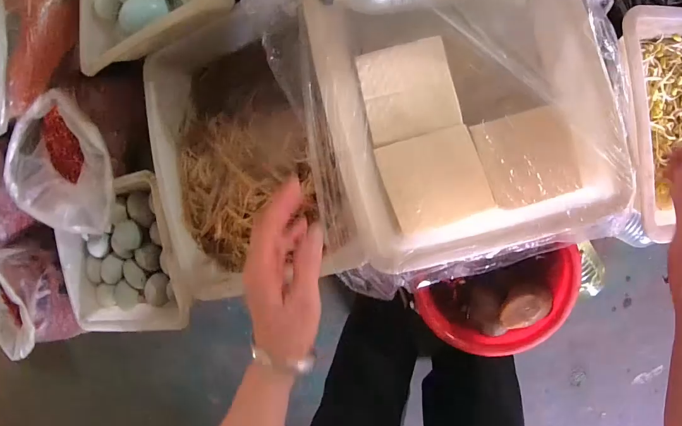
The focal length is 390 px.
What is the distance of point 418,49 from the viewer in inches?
16.20

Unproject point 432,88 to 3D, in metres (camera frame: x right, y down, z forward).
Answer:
(0.098, -0.139, 0.407)

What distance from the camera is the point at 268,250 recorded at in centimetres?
30.7

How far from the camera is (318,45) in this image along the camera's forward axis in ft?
1.261

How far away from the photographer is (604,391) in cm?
87.4

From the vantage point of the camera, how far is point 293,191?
0.348m

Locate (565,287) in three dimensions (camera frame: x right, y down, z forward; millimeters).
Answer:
(340, 120, 520)

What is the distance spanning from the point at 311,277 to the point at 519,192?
0.851 feet

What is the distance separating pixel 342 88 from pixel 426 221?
0.561 ft

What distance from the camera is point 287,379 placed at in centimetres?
31.5

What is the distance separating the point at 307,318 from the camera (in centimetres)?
30.4

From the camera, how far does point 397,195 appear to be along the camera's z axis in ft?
1.390

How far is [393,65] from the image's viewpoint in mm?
420

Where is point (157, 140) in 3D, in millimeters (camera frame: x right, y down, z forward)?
(-241, -87, 455)
